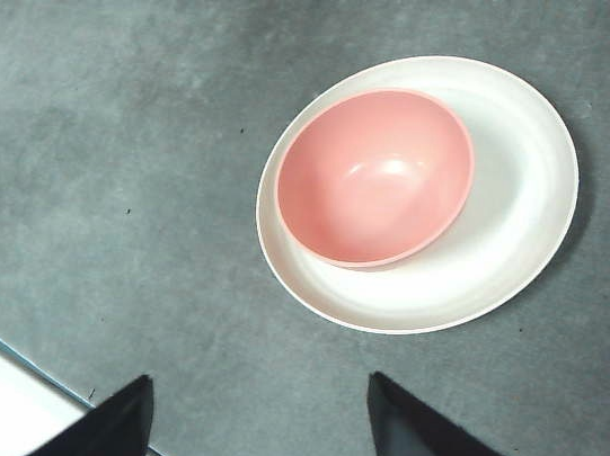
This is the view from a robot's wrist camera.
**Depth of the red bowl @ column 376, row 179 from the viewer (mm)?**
374 mm

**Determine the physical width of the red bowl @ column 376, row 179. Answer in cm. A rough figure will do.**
12 cm

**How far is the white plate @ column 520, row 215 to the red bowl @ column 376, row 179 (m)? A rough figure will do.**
0.10 m

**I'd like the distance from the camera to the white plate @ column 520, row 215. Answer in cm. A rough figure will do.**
32 cm

